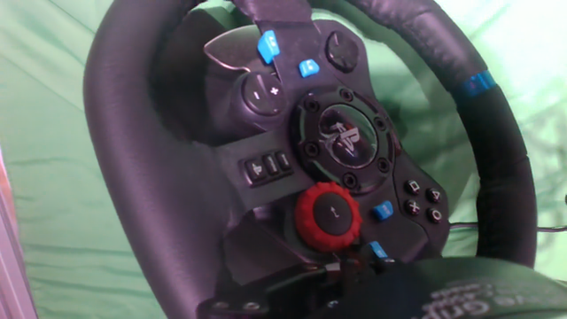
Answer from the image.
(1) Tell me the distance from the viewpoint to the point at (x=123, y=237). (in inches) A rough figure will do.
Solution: Roughly 18 in from the viewpoint.
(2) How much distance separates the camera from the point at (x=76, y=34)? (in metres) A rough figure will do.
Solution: The camera is 0.39 m from the point at (x=76, y=34).
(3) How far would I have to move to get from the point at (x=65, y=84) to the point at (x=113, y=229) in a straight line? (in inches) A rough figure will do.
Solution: Roughly 7 in in a straight line.
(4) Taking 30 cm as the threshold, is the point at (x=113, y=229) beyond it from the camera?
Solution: yep
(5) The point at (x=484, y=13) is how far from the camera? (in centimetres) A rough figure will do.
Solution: Roughly 34 cm from the viewpoint.
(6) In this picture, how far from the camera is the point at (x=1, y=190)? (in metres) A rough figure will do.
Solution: 0.47 m, roughly.
